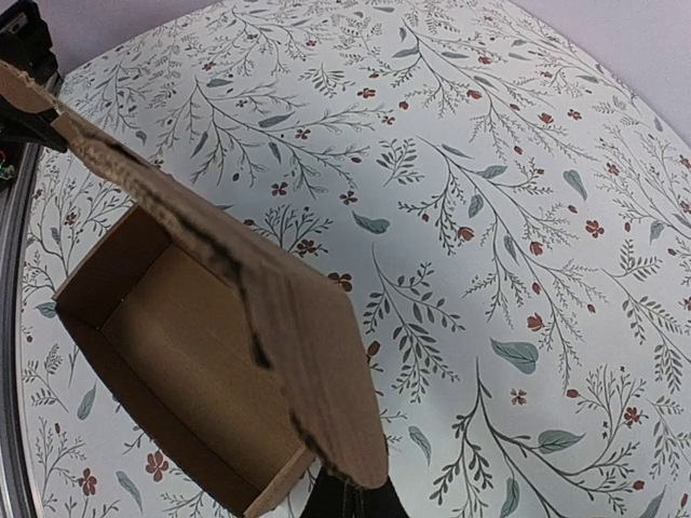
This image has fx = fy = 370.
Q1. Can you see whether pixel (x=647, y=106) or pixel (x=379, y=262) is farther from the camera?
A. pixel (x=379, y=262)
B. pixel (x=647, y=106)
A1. B.

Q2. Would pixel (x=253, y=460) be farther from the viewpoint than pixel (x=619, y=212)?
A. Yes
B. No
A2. B.

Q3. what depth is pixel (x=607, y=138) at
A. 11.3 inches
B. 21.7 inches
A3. A.

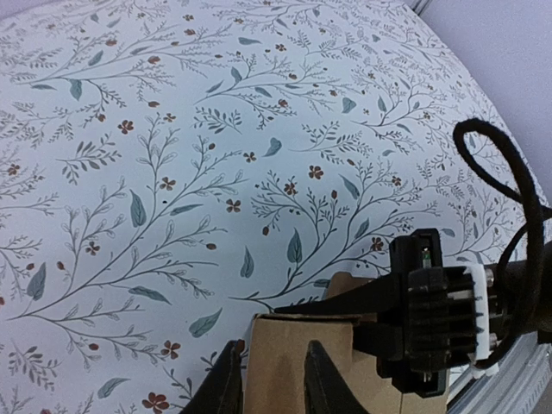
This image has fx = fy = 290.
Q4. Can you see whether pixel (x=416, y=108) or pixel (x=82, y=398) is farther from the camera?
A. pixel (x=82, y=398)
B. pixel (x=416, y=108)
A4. B.

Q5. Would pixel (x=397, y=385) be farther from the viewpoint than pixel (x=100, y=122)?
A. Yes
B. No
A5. B.

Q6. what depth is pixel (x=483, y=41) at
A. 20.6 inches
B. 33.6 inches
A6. A.

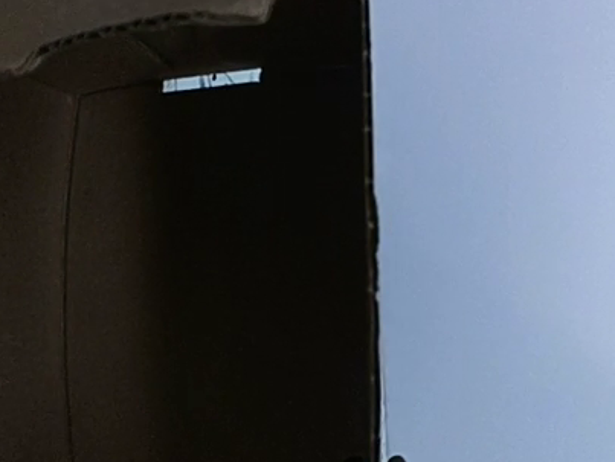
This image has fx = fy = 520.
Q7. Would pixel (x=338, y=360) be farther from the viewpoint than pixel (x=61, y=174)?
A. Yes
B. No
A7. B.

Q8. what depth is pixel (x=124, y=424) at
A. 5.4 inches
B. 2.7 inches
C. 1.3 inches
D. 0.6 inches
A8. A.

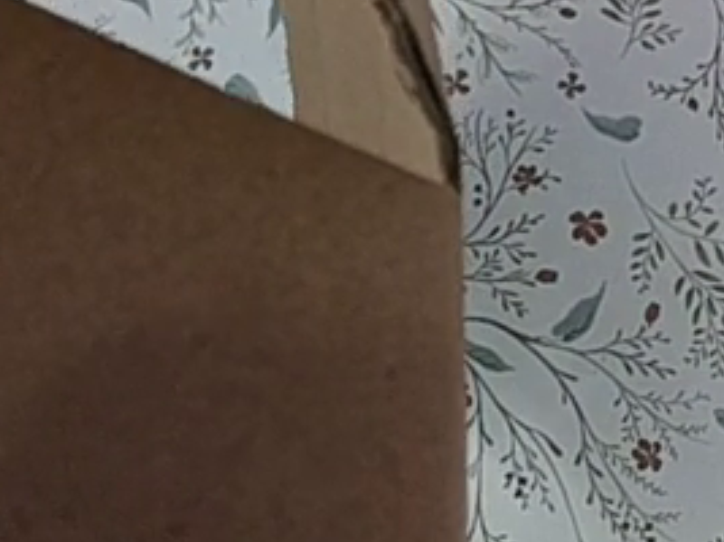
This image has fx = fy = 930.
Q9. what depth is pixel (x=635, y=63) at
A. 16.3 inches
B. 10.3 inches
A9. A.

